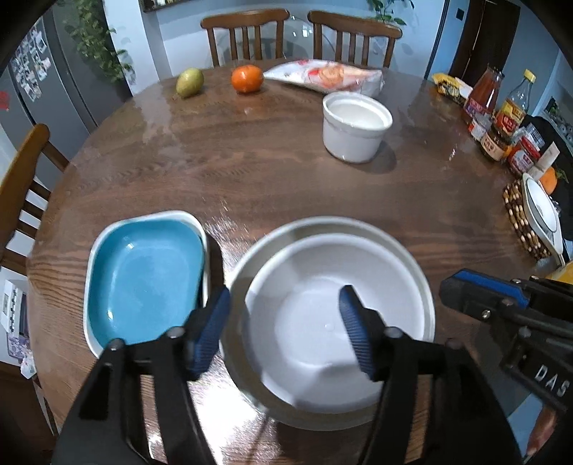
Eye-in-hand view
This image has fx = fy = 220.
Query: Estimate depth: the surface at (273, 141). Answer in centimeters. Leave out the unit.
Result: 27.7
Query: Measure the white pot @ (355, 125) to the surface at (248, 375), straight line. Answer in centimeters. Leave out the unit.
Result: 23.5
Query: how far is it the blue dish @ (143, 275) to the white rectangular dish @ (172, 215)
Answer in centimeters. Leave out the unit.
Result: 6.5
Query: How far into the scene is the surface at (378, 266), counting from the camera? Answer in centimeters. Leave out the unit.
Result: 14.7
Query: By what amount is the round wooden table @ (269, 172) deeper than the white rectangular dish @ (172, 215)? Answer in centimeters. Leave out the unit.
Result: 6.1
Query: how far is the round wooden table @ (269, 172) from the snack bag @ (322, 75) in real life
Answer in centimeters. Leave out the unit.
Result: 23.0
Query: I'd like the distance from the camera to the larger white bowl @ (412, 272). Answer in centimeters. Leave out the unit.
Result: 13.4
